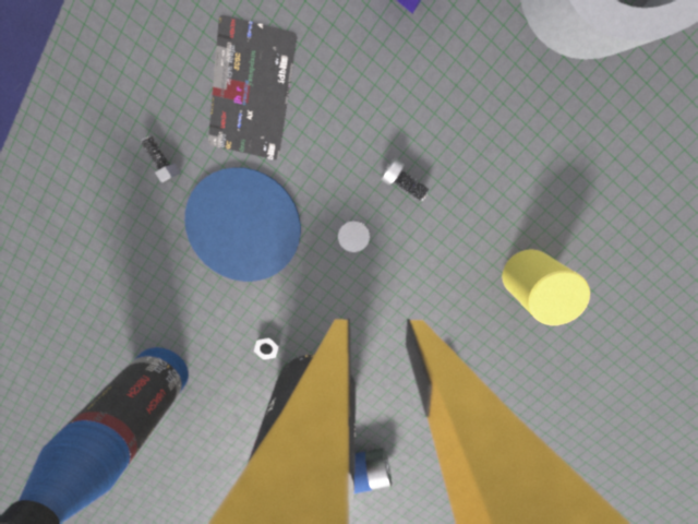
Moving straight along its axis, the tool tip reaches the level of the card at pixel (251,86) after 0.17 m.
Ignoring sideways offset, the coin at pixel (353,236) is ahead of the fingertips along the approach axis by 0.17 m.
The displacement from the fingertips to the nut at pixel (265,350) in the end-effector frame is 0.08 m left, 0.11 m down and 0.17 m forward.
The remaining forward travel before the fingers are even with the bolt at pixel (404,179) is 0.15 m.
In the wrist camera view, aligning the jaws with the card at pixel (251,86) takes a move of 0.08 m left and 0.10 m up.
